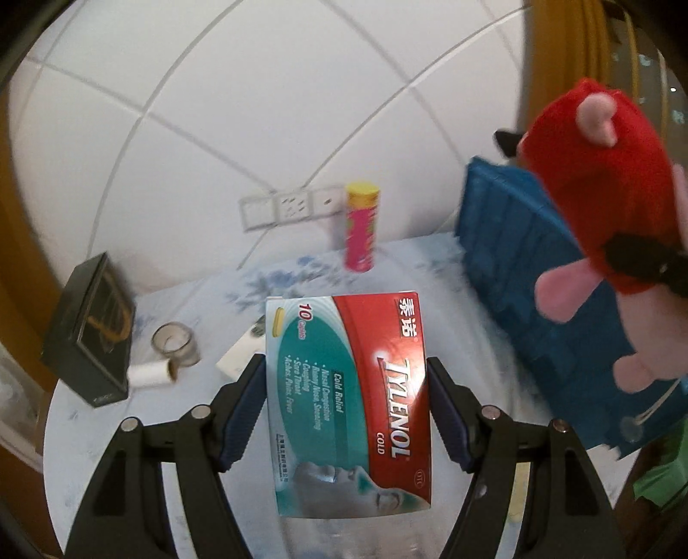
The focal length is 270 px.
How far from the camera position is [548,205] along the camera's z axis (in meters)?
0.29

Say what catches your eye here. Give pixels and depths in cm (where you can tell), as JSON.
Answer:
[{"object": "black box", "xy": [90, 331]}, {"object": "round table", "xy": [452, 310], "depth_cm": 54.3}, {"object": "Tylenol Cold box", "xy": [348, 400], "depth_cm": 9.9}, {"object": "small glass jar", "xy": [176, 344]}, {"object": "white roll", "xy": [148, 374], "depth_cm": 36.6}, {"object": "plush toy", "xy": [602, 193]}]

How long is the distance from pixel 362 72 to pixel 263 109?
0.764 feet

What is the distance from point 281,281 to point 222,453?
22.28 inches

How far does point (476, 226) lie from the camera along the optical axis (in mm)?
472

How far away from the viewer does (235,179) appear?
51.4 cm

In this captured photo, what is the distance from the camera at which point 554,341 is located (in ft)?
1.00

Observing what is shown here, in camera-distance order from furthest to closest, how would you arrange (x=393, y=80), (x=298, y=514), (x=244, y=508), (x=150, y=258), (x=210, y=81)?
(x=150, y=258) → (x=393, y=80) → (x=210, y=81) → (x=244, y=508) → (x=298, y=514)

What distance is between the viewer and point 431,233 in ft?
2.65

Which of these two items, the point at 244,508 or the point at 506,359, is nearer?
the point at 244,508

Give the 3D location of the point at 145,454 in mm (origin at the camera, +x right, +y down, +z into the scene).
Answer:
(-62, 51, 53)

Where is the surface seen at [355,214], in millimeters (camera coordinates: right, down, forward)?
(27, -162, 538)

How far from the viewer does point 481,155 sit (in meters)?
0.67

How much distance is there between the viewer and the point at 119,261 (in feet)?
1.65

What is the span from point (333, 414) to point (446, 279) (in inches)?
23.28

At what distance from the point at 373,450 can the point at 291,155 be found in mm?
581

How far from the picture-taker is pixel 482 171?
41.1 centimetres

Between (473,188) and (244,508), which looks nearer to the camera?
(244,508)
